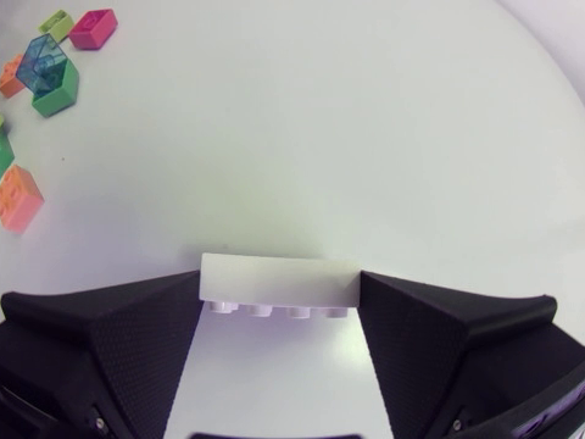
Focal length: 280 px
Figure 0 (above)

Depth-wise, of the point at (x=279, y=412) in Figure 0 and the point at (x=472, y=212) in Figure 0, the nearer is the point at (x=279, y=412) in Figure 0.
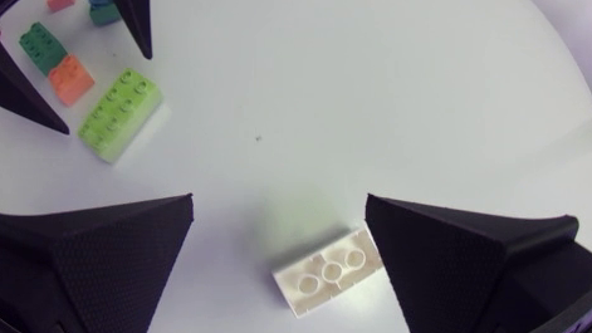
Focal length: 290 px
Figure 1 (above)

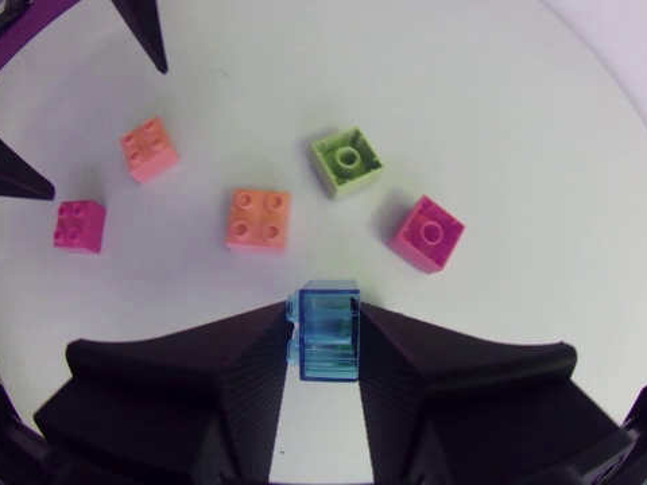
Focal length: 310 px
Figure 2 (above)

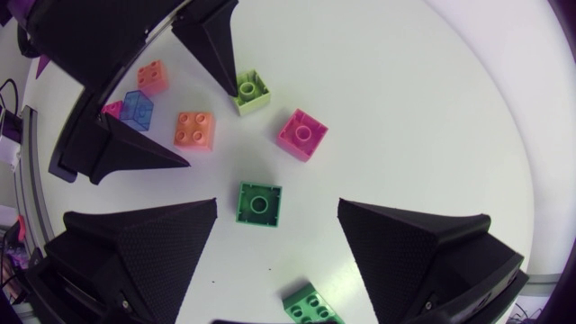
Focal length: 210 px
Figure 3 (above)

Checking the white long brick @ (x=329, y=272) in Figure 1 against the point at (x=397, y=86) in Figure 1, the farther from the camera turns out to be the point at (x=397, y=86) in Figure 1.
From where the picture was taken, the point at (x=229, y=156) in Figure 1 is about 191 millimetres away.
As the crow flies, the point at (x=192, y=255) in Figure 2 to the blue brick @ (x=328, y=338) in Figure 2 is 108 millimetres.
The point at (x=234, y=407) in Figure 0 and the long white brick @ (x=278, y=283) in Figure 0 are 80 millimetres apart.
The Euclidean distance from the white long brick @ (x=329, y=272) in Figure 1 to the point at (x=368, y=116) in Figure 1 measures 122 millimetres.
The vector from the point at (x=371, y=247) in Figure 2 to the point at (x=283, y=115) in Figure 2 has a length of 105 millimetres.
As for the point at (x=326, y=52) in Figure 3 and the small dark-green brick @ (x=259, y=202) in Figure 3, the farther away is the point at (x=326, y=52) in Figure 3.
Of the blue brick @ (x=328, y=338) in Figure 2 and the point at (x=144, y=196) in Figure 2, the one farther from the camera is the point at (x=144, y=196) in Figure 2.
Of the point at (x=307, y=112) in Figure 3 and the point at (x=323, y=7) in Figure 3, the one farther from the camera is the point at (x=323, y=7) in Figure 3.
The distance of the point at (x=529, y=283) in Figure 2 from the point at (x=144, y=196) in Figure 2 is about 268 millimetres.
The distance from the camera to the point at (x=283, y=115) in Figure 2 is 194 millimetres.
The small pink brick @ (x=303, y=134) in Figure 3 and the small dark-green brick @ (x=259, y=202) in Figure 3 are 67 millimetres apart.
